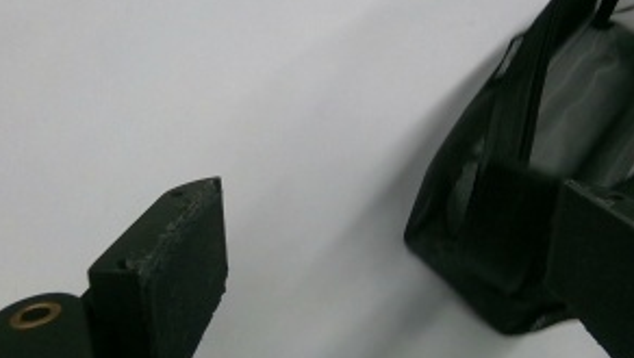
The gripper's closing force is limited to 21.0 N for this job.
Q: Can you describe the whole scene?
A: Two dark gripper fingers reach in from the lower left and the right, over a plain pale surface. A black item that looks like a pouch or small bag, with a see-through panel, sits on the right, partly behind one of the fingers. Soft shadows fall across the surface.
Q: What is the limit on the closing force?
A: 21.0 N
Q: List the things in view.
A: two gripper fingers, a black pouch-like item, a pale surface
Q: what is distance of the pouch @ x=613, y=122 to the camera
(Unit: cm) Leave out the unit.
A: 21.9
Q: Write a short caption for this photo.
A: Gripper beside a black pouch
